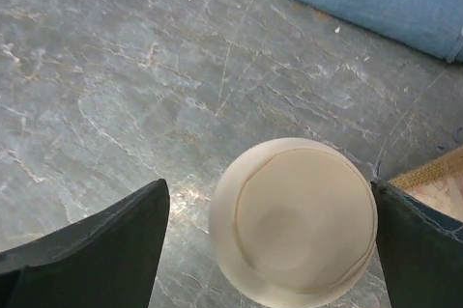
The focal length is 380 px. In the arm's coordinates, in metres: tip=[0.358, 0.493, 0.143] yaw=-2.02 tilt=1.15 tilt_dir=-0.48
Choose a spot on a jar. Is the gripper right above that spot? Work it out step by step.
Jar: pixel (292, 224)
Spot straight below the gripper: (267, 192)
Offset right in the picture: about 0.006 m
Offset up in the picture: about -0.015 m
Picture right, in the arm's axes = (cos(yaw), sin(yaw)) = (cos(-2.02), sin(-2.02)) = (-0.434, -0.901)
Picture up, in the arm's axes = (-sin(yaw), cos(yaw)) = (0.901, -0.434)
Move = offset right * picture right + offset up * picture up = 0.006 * (-0.434, -0.901) + (-0.015) * (0.901, -0.434) = (-0.016, 0.001) m
Goal = tip + move = (0.358, 0.493) + (-0.016, 0.001) = (0.342, 0.494) m
Length of the move = sqrt((-0.016)^2 + 0.001^2) = 0.016 m
Lined up (within 0.02 m)? 0.016 < 0.02, so yes
